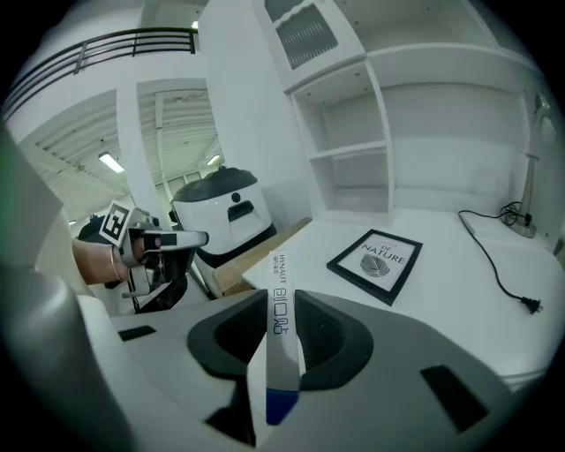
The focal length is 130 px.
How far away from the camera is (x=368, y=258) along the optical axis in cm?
26.4

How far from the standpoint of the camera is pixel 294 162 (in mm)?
774

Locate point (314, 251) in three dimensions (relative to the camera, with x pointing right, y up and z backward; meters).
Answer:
(0.091, -0.071, -0.359)

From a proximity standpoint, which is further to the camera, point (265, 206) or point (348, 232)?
point (265, 206)

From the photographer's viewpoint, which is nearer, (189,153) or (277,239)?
(277,239)

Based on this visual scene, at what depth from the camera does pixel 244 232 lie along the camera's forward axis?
73.0 cm

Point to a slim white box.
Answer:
[279,370]

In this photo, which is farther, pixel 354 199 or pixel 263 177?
pixel 263 177

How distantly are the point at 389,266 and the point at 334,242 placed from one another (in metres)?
0.166

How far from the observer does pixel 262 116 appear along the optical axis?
0.757 metres

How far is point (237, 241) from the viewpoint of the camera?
70.1cm

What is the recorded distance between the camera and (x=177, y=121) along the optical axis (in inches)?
70.77

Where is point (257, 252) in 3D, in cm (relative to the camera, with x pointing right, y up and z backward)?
(-10.8, -12.1, -57.6)

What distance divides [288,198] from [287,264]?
0.854m

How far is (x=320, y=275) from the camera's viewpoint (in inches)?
10.72

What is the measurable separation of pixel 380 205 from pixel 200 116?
3.366m

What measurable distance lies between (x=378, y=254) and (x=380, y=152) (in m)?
0.453

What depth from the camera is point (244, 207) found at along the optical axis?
0.724 metres
